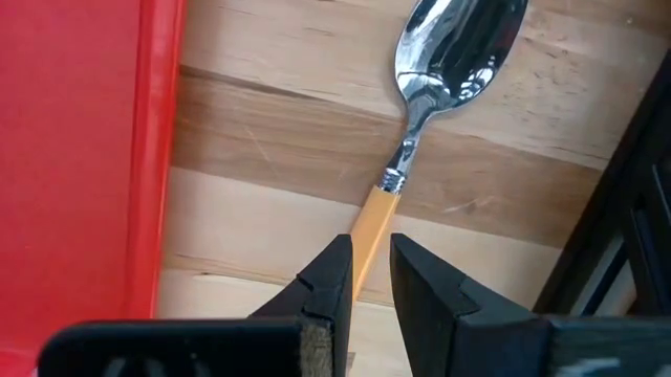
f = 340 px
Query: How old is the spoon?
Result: I can't tell the spoon's age from the photo.
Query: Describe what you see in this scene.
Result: A spoon with a shiny bowl and an orange handle lies on a light surface, with the dark jaws of a gripper on either side of its handle. A red object with a raised edge fills the left side, and part of a black object with openings shows on the right.
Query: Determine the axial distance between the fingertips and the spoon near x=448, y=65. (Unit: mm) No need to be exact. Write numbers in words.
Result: fifty-one millimetres
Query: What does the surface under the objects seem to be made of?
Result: It looks like wood.
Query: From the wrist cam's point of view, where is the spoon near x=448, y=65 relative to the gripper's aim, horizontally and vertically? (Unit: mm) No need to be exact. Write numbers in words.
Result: thirty-three millimetres right, fifty-four millimetres up
